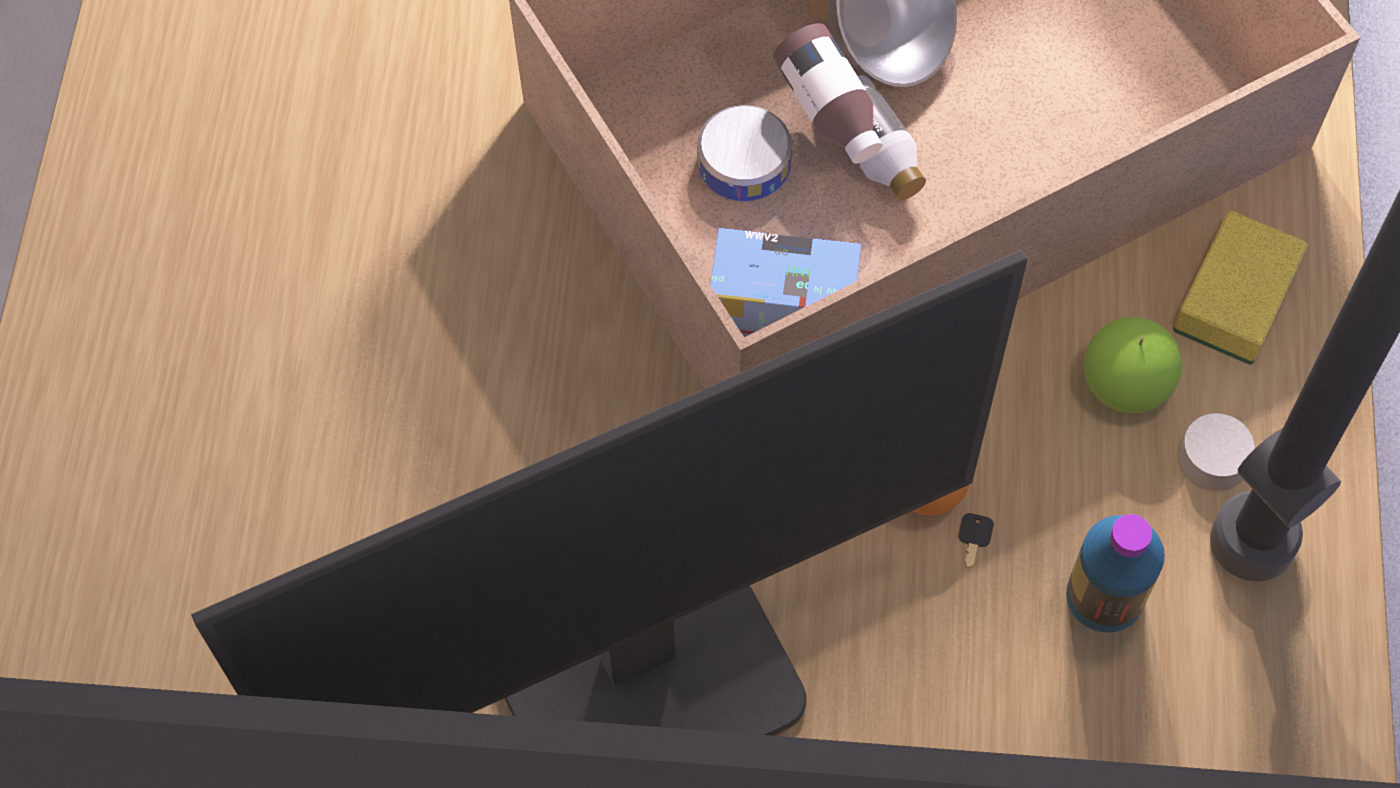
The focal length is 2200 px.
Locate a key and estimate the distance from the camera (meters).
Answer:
(975, 534), 1.825 meters

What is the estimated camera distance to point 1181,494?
6.046 feet

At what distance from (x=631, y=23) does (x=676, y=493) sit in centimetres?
67.2

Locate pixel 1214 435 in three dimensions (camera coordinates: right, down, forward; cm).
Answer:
(43.1, 3.5, 183.7)

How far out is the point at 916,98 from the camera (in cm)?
202.0

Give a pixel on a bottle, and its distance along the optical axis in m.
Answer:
[1115,573], 1.700 m

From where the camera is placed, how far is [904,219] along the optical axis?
1.962 meters

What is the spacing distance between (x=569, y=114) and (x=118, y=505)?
50.4 centimetres

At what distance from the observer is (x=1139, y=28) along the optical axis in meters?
2.053

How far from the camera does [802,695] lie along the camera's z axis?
5.762 feet

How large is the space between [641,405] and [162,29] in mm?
604

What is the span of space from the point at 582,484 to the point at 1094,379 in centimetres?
61.6

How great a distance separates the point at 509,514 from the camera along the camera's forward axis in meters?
1.367

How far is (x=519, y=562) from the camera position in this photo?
1438mm

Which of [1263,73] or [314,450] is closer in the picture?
[314,450]

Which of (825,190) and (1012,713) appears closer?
(1012,713)

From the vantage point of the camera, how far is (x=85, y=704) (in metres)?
1.278

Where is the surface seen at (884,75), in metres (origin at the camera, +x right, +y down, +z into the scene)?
(0.169, -0.291, 2.005)

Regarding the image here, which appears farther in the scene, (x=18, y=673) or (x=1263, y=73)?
(x=1263, y=73)
